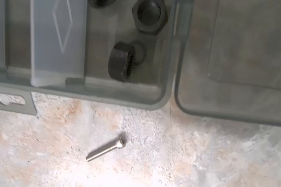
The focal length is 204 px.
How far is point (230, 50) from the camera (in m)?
0.14
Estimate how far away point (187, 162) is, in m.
0.16
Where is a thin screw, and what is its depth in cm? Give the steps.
Pixel: (106, 150)
Edge pixels: (86, 159), (124, 140)
Size in the image = √((124 − 86)² + (159 − 140)²) = 42 px
Real size ≈ 3.6 cm
Distance = focal length × real size ÷ size in the image = 204 × 3.6 ÷ 42 = 17.5 cm
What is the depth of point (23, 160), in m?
0.18
